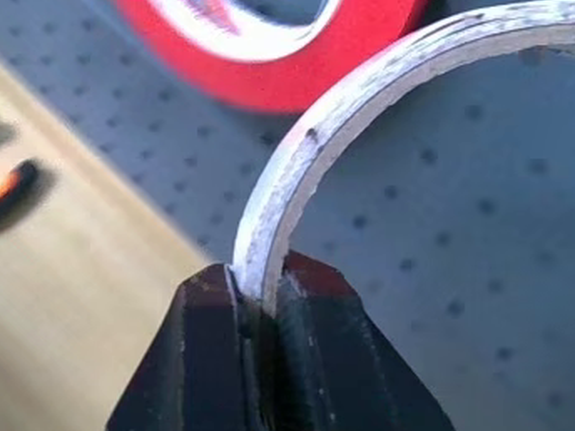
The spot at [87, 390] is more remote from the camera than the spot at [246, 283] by 216mm.
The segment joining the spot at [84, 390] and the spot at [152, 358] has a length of 250mm.
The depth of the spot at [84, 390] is 300mm.
